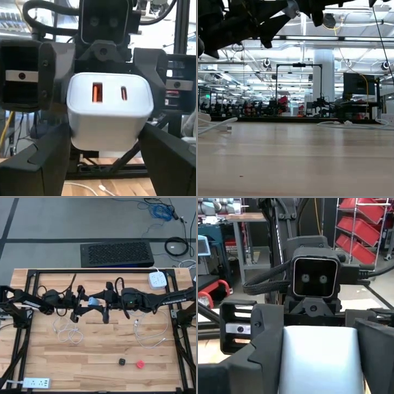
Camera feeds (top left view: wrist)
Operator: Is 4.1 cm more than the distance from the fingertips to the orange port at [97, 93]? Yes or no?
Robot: yes
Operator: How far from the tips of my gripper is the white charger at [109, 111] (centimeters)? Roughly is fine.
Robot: My estimate: 3 cm.
